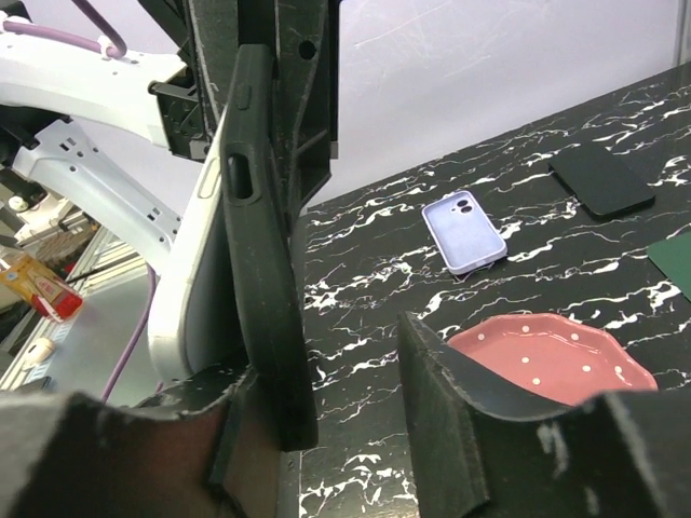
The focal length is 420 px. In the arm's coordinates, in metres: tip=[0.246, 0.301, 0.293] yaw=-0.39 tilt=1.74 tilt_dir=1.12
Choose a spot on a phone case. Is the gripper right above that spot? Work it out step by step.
Phone case: pixel (469, 242)
Spot straight below the gripper: (344, 318)
Offset right in the picture ≈ 0.070 m
Offset up in the picture ≈ 0.337 m
Picture right, in the arm's axes = (cos(yaw), sin(yaw)) = (cos(-0.39), sin(-0.39)) = (0.925, -0.380)
Picture up, in the arm's axes = (-sin(yaw), cos(yaw)) = (0.380, 0.925)
Move = offset right × picture right + offset up × picture up = 0.070 × (0.925, -0.380) + 0.337 × (0.380, 0.925) = (0.193, 0.285) m
Target = tip + move = (0.246, 0.301) + (0.193, 0.285) = (0.439, 0.586) m
Length of the move = √(0.193² + 0.285²) = 0.344 m
Lined up (within 0.02 m)? 0.344 ≥ 0.02, so no
